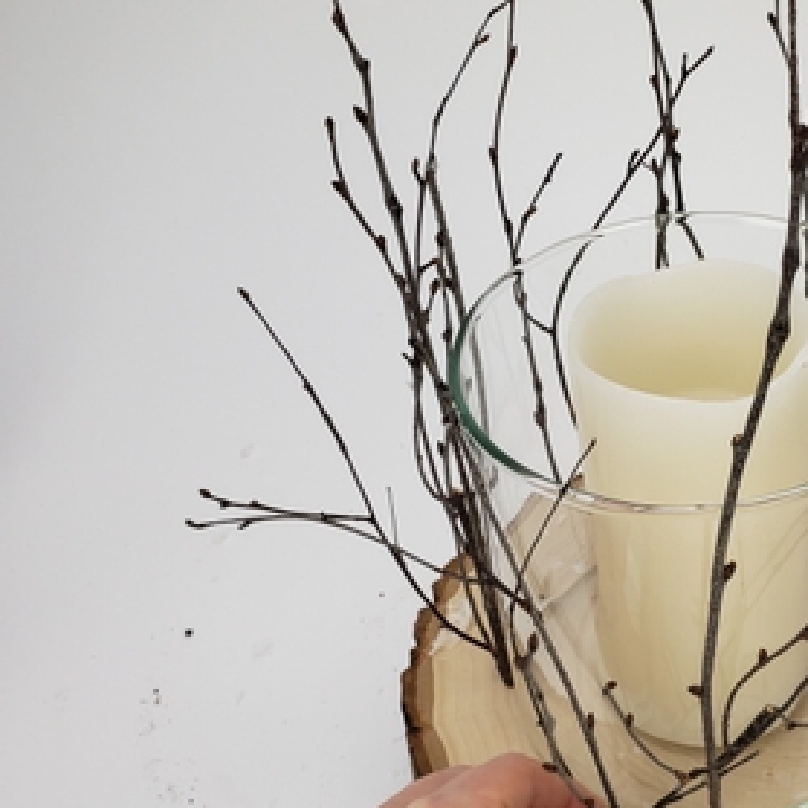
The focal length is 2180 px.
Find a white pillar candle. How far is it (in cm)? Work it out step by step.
Location: (684, 456)
Edges: (684, 264), (696, 745)
Size in pixels = sqrt((696 - 684)^2 + (745 - 264)^2) = 481 px
Real size: about 16.8 cm
Distance = focal length * real size / size in pixels = 2180 * 16.8 / 481 = 76.1 cm
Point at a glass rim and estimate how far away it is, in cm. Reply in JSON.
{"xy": [693, 508], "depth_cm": 69.0}
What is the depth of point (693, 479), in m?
0.73
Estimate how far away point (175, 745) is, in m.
0.92
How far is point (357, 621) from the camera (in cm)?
97.0
